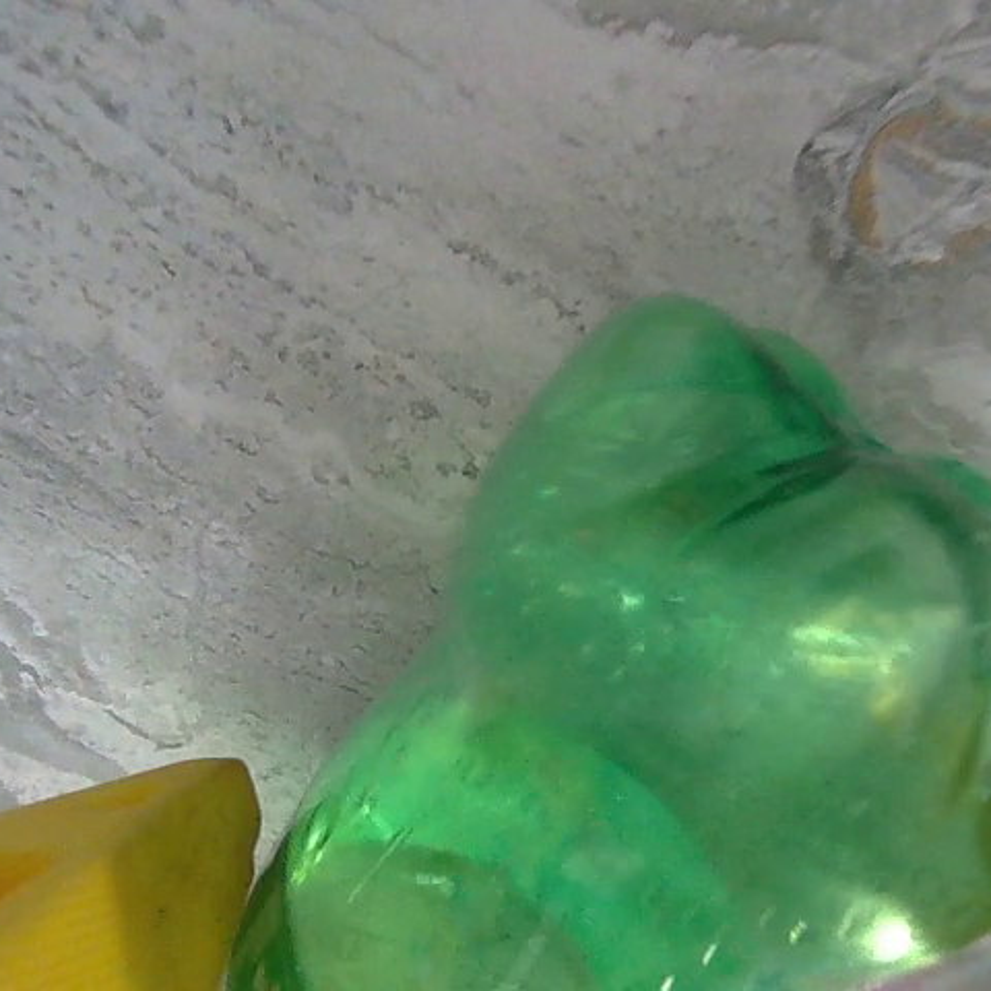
**How do I get my jaws over to the green bottle at [758, 680]? Need all three directions. [centimetres]**
right by 1.1cm, up by 2.9cm, back by 1.5cm

